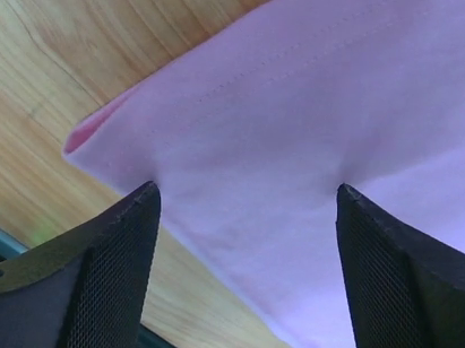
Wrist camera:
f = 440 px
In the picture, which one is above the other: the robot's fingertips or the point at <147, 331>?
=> The robot's fingertips
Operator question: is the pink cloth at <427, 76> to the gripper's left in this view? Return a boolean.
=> False
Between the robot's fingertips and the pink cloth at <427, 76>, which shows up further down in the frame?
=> The robot's fingertips
